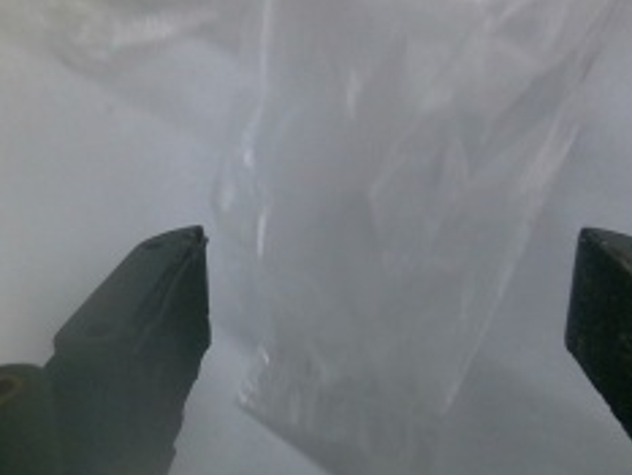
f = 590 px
Question: At what distance from the camera does the spot at pixel <44, 82> appear?
Answer: 18.6 centimeters

Question: From where the camera sits, does the spot at pixel <389, 31> lie nearer than the bag near <400, 215>? (Use "missing" if it's out of view.)
Answer: nope

Question: Depth reading at the spot at pixel <516, 310>?
Answer: 14.0 centimeters

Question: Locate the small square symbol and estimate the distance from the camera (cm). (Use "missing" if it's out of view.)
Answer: missing

